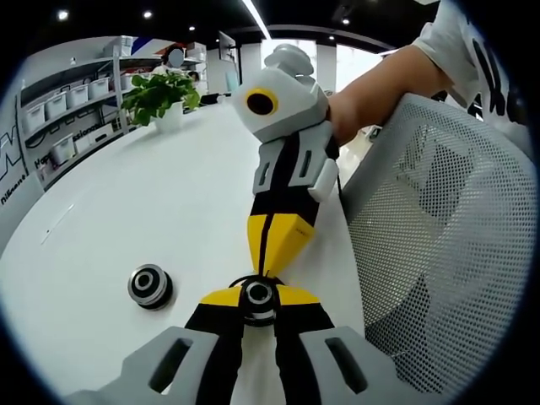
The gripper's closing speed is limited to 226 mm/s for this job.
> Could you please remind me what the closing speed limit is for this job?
The closing speed limit is 226 mm/s.
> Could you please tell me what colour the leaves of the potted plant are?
The plant's leaves are green.
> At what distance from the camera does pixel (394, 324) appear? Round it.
about 10 centimetres
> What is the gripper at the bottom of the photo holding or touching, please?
A round, dark and metallic part
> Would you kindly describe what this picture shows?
A wide-angle view shows two grippers with yellow tips meeting at a round metallic part on a white table, with a similar part nearby, a potted plant further back and a grey mesh object on the right.
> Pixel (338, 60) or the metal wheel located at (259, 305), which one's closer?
the metal wheel located at (259, 305)
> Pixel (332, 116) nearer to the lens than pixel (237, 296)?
no
